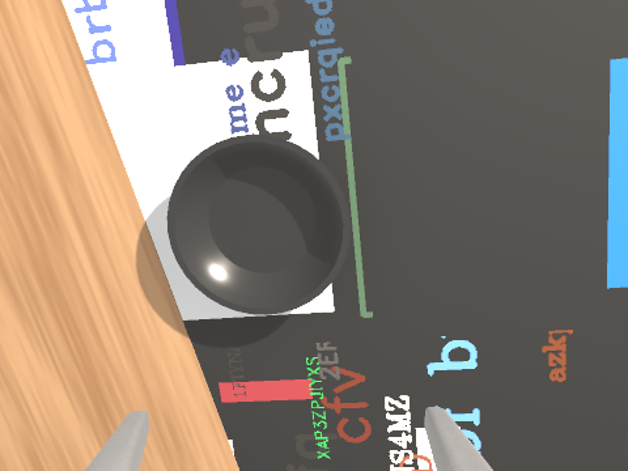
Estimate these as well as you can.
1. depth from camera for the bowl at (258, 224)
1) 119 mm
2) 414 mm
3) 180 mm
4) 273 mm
4) 273 mm
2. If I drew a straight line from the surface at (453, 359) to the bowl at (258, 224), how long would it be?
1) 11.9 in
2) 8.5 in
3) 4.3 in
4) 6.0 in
3) 4.3 in
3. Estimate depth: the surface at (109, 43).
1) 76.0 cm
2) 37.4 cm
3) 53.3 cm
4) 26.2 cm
4) 26.2 cm
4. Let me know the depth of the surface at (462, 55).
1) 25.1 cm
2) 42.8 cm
1) 25.1 cm
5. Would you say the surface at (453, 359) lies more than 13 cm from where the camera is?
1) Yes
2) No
1) Yes
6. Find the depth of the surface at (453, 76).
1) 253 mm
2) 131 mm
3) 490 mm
1) 253 mm
